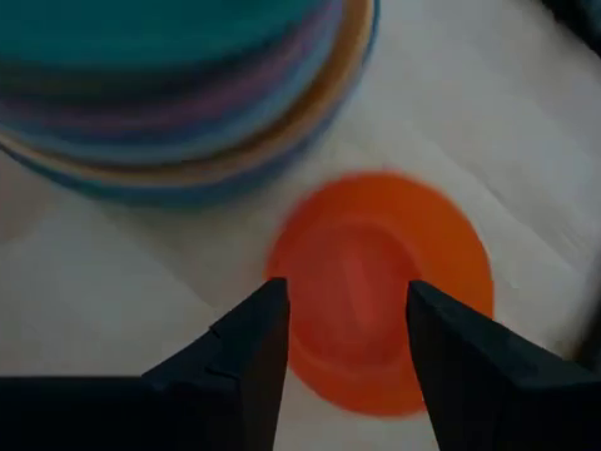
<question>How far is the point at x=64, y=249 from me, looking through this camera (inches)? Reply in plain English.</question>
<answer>The range from the camera to the point at x=64, y=249 is 8.3 in.</answer>
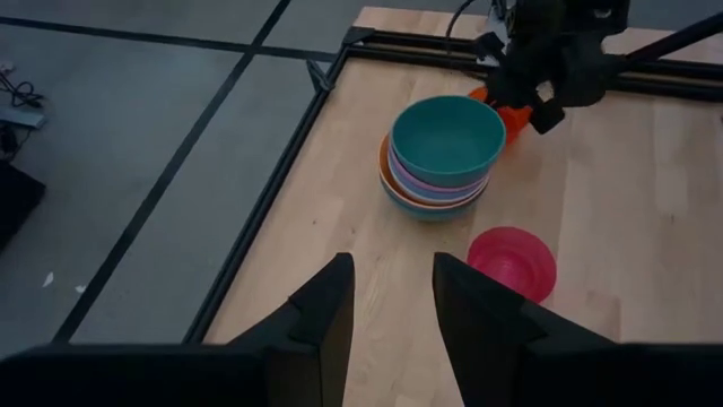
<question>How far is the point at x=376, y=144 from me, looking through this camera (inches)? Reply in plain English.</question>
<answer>The range from the camera to the point at x=376, y=144 is 27.4 in.</answer>
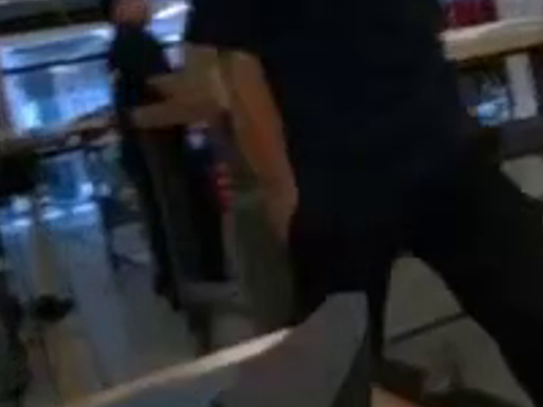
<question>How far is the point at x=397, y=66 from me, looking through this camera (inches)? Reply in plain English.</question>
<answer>The range from the camera to the point at x=397, y=66 is 53.4 in.</answer>
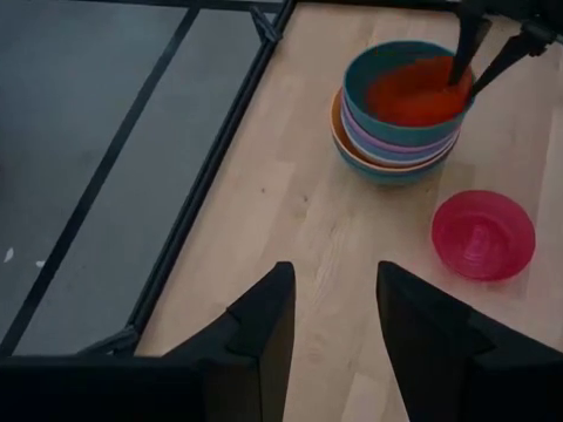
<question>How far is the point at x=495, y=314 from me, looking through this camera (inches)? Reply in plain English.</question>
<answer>The range from the camera to the point at x=495, y=314 is 17.6 in.</answer>
